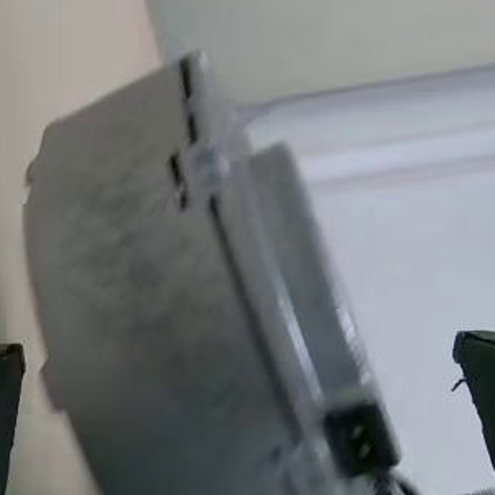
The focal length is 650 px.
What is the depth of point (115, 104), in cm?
10.5
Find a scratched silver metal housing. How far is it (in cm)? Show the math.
Location: (203, 341)
Edge pixels: (65, 410), (343, 309)
Size in the image = √((343 − 65)² + (410 − 309)²) = 296 px
True size ≈ 4.4 cm
Depth = focal length × true size / size in the image = 650 × 4.4 / 296 = 9.7 cm
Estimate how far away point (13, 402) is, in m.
0.10
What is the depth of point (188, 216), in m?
0.09
